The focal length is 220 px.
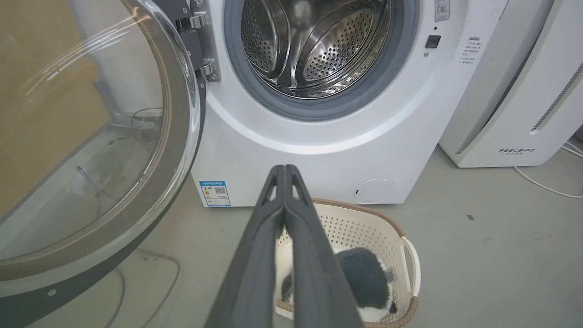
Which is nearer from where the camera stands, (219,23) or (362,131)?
(219,23)

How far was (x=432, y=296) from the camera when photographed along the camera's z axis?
1.672ft

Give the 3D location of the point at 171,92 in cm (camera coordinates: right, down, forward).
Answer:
(-17.4, -9.8, 32.4)

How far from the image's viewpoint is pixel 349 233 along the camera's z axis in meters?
0.57

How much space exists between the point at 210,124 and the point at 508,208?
95.9 cm

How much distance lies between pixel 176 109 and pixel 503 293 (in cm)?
82.2

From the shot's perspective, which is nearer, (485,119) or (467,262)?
(467,262)

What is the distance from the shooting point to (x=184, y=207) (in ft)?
2.34

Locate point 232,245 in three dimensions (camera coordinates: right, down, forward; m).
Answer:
(-0.157, 0.239, 0.609)

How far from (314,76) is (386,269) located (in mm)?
619

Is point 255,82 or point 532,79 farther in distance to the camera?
point 532,79

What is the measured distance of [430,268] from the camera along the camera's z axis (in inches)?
22.10

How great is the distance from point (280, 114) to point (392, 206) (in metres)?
0.48

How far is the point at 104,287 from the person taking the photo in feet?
1.72

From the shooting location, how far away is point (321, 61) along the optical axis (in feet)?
2.41

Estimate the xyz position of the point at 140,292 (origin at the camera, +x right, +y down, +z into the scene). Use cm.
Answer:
(-35.8, 32.3, 51.9)

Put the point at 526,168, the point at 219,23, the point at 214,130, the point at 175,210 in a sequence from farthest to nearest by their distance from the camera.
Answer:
1. the point at 526,168
2. the point at 175,210
3. the point at 214,130
4. the point at 219,23

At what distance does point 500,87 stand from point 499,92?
0.02m

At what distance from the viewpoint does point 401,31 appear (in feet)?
1.28

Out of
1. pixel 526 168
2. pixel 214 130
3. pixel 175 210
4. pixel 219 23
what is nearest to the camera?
pixel 219 23

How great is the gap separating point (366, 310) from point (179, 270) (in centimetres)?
45.1

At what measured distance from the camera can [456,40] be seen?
38.8 cm

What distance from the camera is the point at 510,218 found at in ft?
2.21
